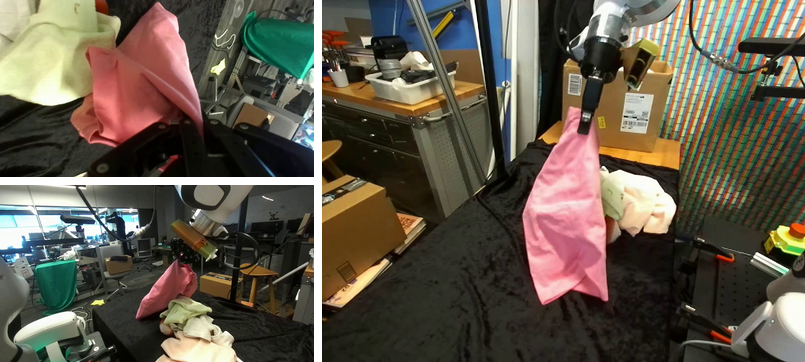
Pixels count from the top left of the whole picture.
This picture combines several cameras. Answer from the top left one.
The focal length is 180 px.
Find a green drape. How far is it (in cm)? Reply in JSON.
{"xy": [282, 44], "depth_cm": 230.8}
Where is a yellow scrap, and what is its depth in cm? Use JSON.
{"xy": [219, 67], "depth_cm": 269.1}
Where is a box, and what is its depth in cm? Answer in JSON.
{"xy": [253, 116], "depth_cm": 191.6}
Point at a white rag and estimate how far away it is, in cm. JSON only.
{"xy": [13, 16], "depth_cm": 23.5}
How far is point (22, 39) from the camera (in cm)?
22.2
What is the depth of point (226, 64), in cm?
280.6
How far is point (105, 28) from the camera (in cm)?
27.9
